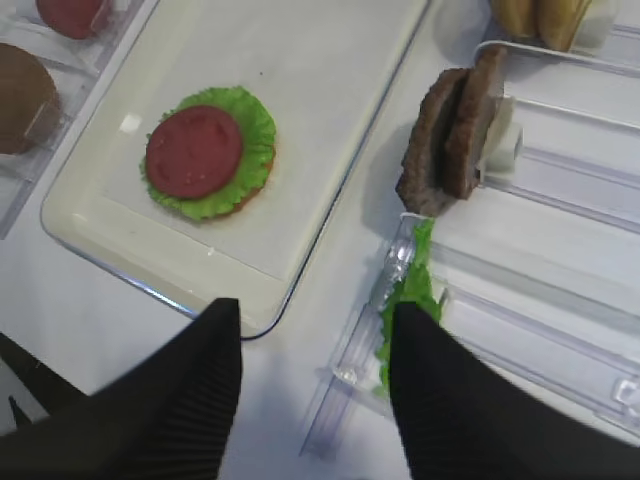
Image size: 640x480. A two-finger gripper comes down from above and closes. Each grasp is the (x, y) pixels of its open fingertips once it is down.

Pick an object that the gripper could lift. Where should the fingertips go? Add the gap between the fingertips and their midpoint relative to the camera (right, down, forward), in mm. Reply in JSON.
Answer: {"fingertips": [[409, 107], [491, 181]], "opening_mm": 70, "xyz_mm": [74, -49, 289]}

